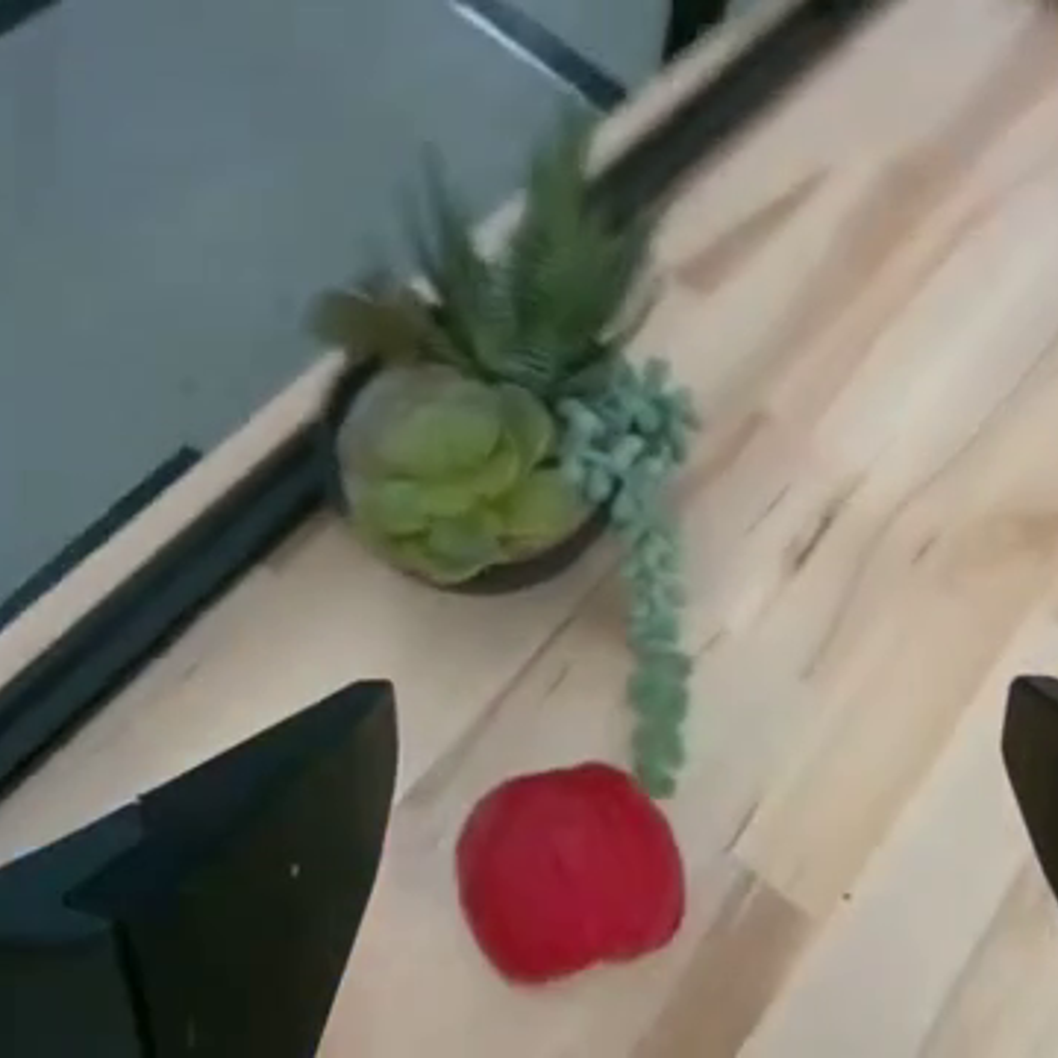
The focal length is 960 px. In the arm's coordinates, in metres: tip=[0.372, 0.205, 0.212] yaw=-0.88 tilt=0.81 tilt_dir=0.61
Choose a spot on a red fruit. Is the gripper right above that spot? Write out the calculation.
Red fruit: at (565, 871)
Where the gripper would land: (618, 881)
Error right in the picture ≈ -0.015 m
Error up in the picture ≈ 0.002 m
Picture right, in the arm's axes = (cos(yaw), sin(yaw)) = (cos(-0.88), sin(-0.88)) = (0.637, -0.771)
Picture up, in the arm's axes = (-sin(yaw), cos(yaw)) = (0.771, 0.637)
Move = error right × picture right + error up × picture up = -0.015 × (0.637, -0.771) + 0.002 × (0.771, 0.637) = (-0.008, 0.013) m
New position = tip + move = (0.372, 0.205) + (-0.008, 0.013) = (0.364, 0.218) m
Length of the move = √((-0.008)² + 0.013²) = 0.015 m
Lined up (within 0.02 m)? 0.015 < 0.02, so yes
